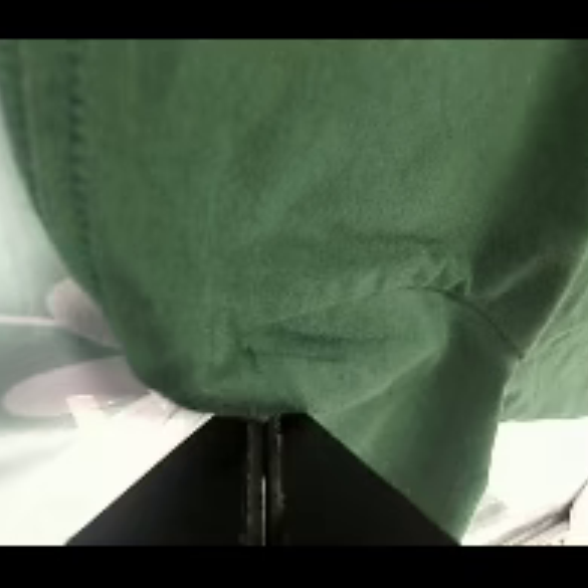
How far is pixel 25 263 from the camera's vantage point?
102mm

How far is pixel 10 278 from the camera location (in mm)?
103

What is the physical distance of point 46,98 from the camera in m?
0.087

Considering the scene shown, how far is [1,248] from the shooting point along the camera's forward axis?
0.099 metres

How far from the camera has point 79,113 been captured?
0.090 metres

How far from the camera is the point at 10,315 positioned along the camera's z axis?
10.6 cm

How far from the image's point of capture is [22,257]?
0.333 feet

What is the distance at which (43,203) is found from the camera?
0.317 ft

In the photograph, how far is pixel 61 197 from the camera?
0.097m
